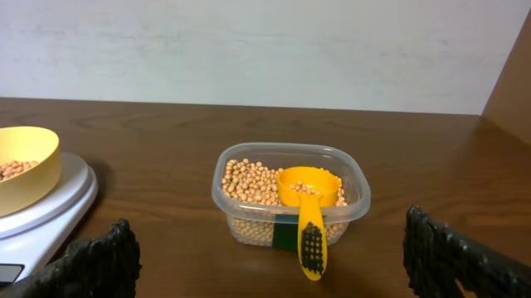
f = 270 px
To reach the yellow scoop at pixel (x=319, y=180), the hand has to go right.
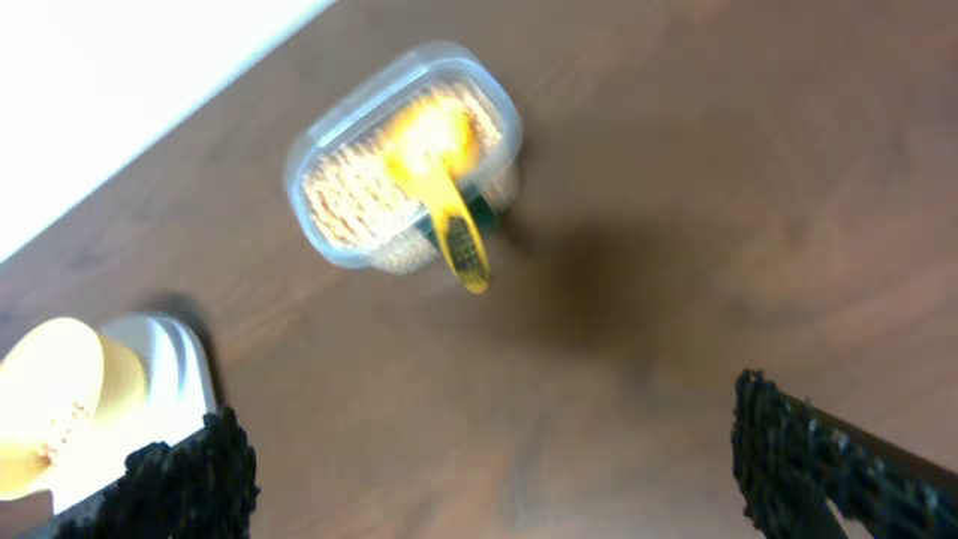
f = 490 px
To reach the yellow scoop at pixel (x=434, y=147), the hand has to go left.
